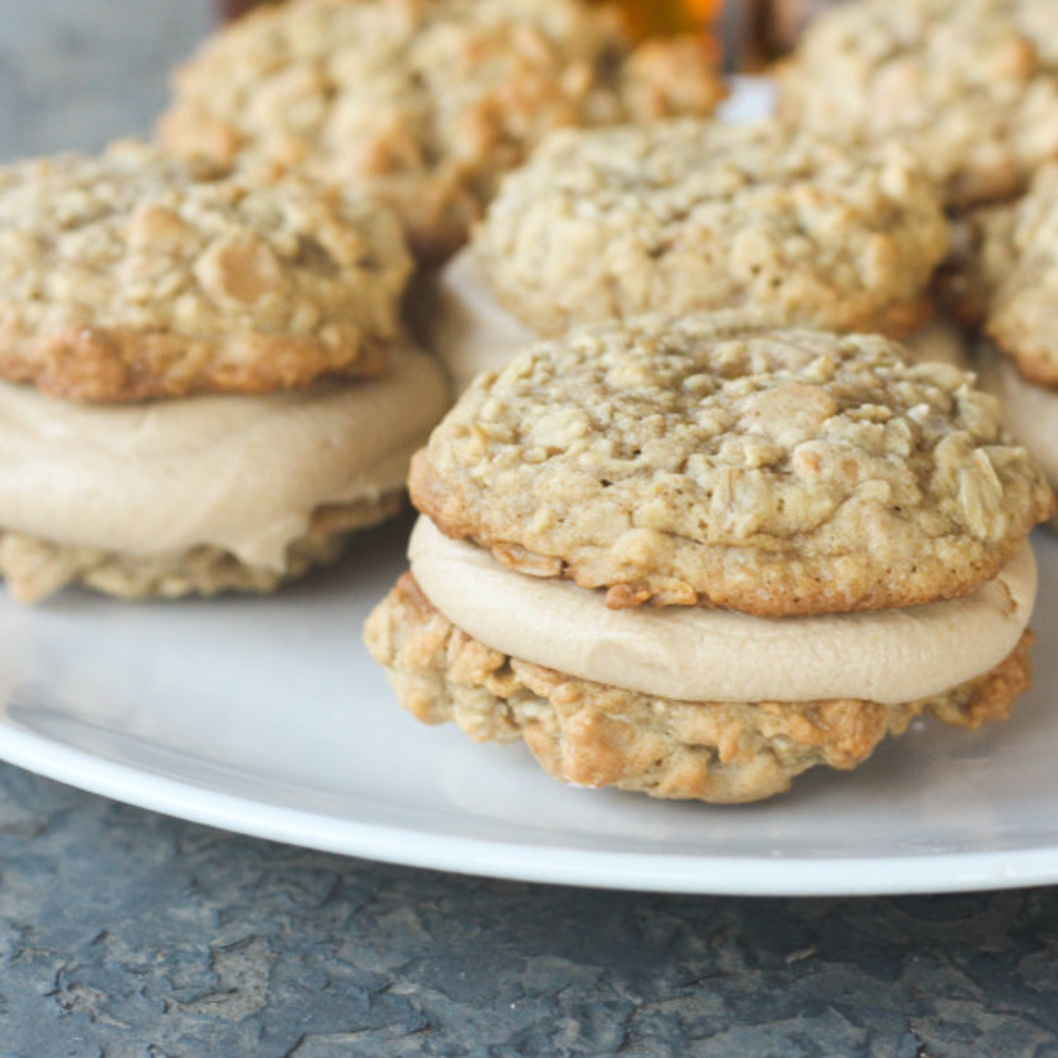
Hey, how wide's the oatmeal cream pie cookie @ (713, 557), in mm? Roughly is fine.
74 millimetres.
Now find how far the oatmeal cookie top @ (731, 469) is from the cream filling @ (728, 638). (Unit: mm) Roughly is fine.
19 millimetres.
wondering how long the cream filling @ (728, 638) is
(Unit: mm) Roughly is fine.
64 millimetres.
